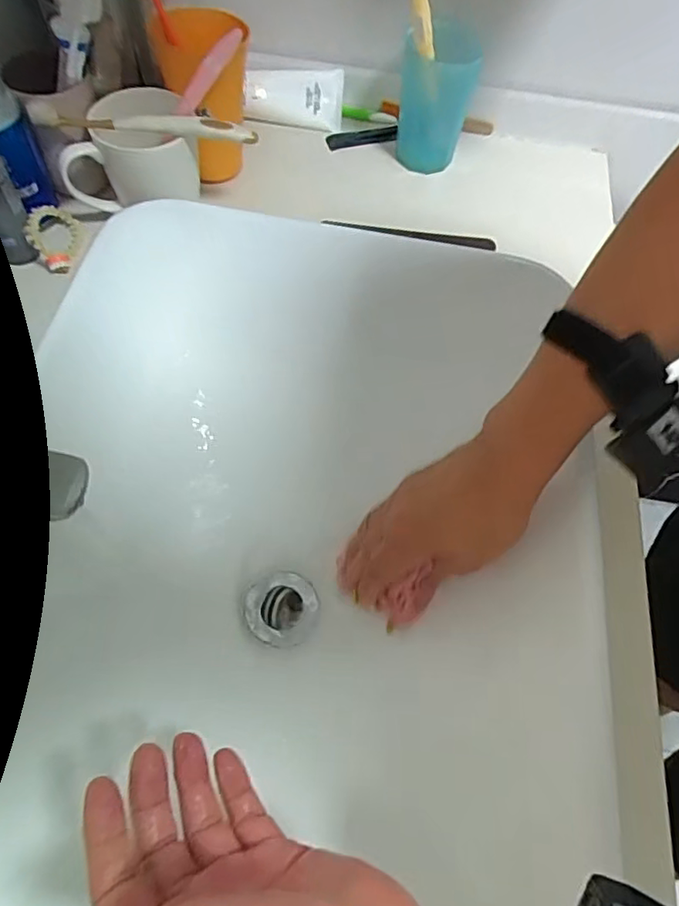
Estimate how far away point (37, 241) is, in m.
0.514
